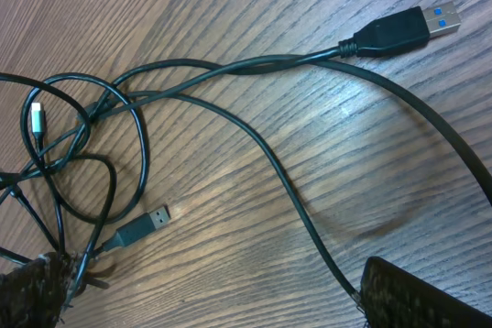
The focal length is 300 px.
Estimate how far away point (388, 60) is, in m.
0.144
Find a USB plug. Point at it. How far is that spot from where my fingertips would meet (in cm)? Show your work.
Where the fingertips would meet: pixel (218, 270), depth ~ 9.5 cm
USB plug: pixel (401, 31), depth ~ 13.3 cm
Ahead = object depth - fingertip depth = 13.3 - 9.5 = 3.8 cm
Right of the fingertips ~ 8.3 cm
Down from the fingertips ~ -9.4 cm
Total distance = sqrt(ahead**2 + right**2 + down**2) = sqrt(3.8**2 + 8.3**2 + (-9.4)**2) = 13.1 cm
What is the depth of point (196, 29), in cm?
19.2
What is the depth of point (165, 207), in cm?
22.5
